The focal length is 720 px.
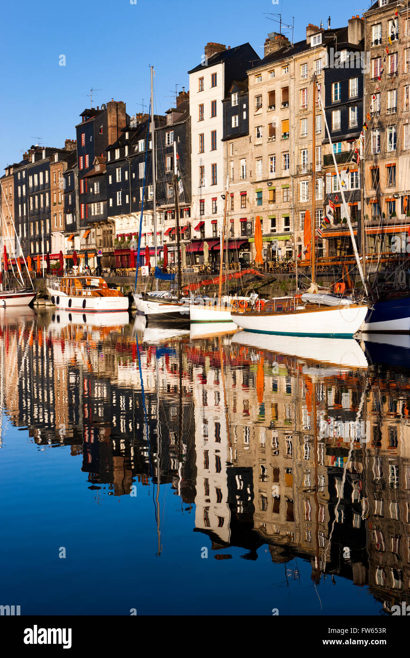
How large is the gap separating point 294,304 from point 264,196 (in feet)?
88.3

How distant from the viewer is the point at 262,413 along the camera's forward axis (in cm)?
1554

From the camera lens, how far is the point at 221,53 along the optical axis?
2687 inches

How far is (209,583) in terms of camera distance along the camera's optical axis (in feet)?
23.8

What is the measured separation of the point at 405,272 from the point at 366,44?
19.5m

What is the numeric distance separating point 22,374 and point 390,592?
18.2m

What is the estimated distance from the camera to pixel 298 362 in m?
24.7

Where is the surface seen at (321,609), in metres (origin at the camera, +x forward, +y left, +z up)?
(6.70, -1.09, -2.63)

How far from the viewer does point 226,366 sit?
24.2m

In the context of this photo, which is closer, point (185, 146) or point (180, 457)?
point (180, 457)

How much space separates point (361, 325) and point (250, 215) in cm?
3195

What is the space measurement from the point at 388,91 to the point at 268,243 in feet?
52.9

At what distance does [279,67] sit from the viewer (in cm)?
5981

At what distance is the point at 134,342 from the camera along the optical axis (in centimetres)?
3416

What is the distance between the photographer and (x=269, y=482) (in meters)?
10.3

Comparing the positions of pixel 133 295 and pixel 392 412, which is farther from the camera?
pixel 133 295

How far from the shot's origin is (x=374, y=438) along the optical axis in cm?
1306

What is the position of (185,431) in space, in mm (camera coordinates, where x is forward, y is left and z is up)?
(13984, 374, -1989)

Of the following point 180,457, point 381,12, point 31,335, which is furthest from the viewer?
point 381,12

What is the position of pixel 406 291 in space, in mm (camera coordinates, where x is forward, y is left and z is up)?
(37625, -10591, 1974)

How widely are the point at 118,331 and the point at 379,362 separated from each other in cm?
2119

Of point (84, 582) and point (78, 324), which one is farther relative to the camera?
point (78, 324)
